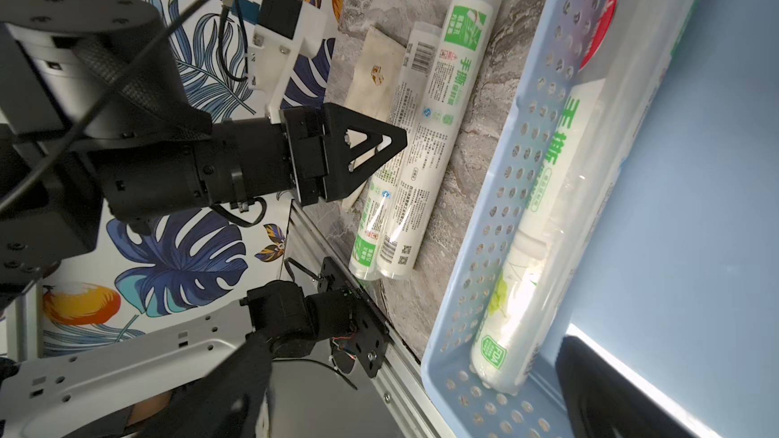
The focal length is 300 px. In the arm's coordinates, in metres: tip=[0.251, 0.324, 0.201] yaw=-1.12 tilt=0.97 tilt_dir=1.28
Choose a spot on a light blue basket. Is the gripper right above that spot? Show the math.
Light blue basket: pixel (763, 81)
Spot straight below the gripper: (607, 283)
Gap right in the image ≈ 0.086 m
Gap up in the image ≈ 0.116 m
Image right, in the arm's axes = (cos(yaw), sin(yaw)) = (cos(-1.12), sin(-1.12)) = (0.436, -0.900)
Image up, in the arm's axes = (-sin(yaw), cos(yaw)) = (0.900, 0.436)
Move = gap right × image right + gap up × image up = 0.086 × (0.436, -0.900) + 0.116 × (0.900, 0.436) = (0.142, -0.027) m
Goal = tip + move = (0.251, 0.324) + (0.142, -0.027) = (0.393, 0.297) m
Length of the move = √(0.142² + (-0.027)²) = 0.145 m
Lined up (within 0.02 m)? 0.145 ≥ 0.02, so no
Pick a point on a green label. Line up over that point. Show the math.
Green label: pixel (467, 19)
Spot straight below the gripper: (607, 283)
Gap right in the image ≈ -0.100 m
Gap up in the image ≈ 0.229 m
Image right, in the arm's axes = (cos(yaw), sin(yaw)) = (cos(-1.12), sin(-1.12)) = (0.436, -0.900)
Image up, in the arm's axes = (-sin(yaw), cos(yaw)) = (0.900, 0.436)
Move = gap right × image right + gap up × image up = -0.100 × (0.436, -0.900) + 0.229 × (0.900, 0.436) = (0.163, 0.190) m
Goal = tip + move = (0.251, 0.324) + (0.163, 0.190) = (0.414, 0.514) m
Length of the move = √(0.163² + 0.190²) = 0.250 m
Already lined up (within 0.02 m)? 0.250 ≥ 0.02, so no
